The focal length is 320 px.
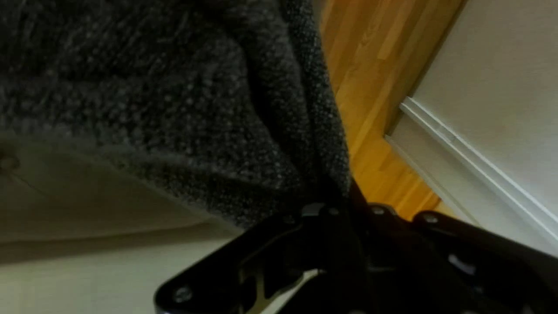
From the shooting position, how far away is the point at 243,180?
5.54 inches

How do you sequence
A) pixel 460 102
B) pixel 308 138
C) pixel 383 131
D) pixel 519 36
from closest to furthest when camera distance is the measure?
pixel 308 138 < pixel 519 36 < pixel 460 102 < pixel 383 131

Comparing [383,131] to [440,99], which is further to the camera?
[383,131]

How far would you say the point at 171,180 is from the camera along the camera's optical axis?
0.471ft

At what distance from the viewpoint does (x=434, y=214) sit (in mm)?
120

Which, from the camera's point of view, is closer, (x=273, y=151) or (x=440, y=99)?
(x=273, y=151)

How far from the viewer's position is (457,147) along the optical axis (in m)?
1.332

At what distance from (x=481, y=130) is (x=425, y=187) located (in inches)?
40.39

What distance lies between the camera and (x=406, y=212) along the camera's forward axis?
2374 mm

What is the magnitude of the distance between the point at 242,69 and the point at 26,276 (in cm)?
49.7

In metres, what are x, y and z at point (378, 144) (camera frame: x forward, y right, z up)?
(1.704, 0.522, 0.074)

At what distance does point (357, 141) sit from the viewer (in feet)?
5.352

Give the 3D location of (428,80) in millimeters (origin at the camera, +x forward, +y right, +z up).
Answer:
(1440, 665, 353)

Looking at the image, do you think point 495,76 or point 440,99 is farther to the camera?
point 440,99

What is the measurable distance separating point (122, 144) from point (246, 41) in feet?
0.225

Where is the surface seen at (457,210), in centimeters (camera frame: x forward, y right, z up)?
(135.7, 75.0, -22.0)

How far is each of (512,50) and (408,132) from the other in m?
0.534

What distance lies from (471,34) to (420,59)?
20.3 cm

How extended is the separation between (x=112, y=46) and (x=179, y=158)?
62 millimetres

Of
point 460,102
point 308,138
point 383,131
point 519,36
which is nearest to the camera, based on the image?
point 308,138

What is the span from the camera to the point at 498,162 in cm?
119.9

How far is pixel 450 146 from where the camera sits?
134.8cm

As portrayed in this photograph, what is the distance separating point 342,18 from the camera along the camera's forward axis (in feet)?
3.732
